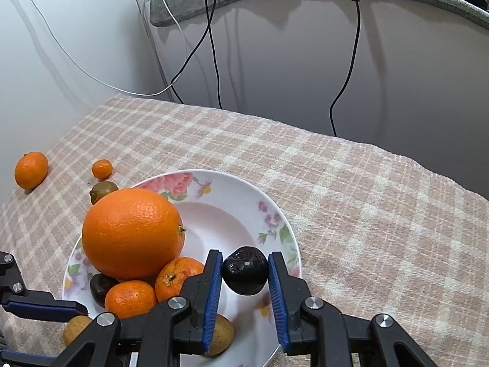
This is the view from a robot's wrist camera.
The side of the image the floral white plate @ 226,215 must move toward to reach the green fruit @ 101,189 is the left.
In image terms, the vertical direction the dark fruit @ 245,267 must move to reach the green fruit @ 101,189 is up.
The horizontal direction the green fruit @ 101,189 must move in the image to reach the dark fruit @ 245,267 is right.
